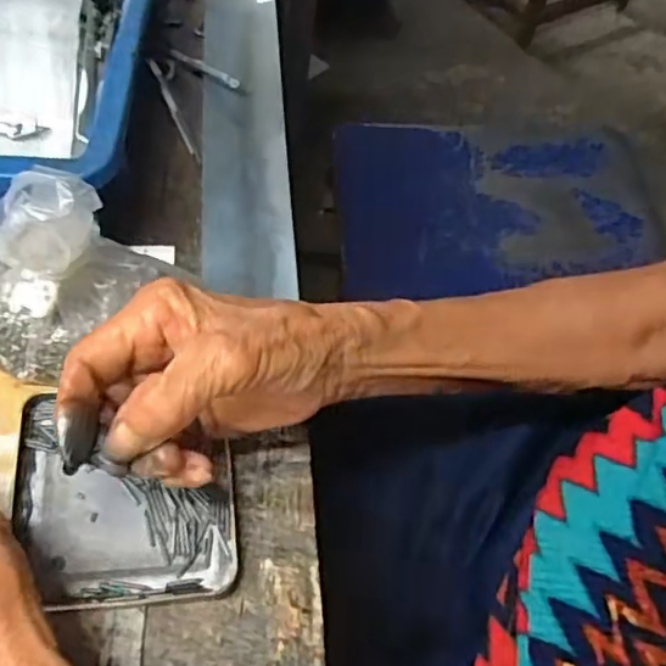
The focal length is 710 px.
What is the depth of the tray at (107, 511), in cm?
31.7
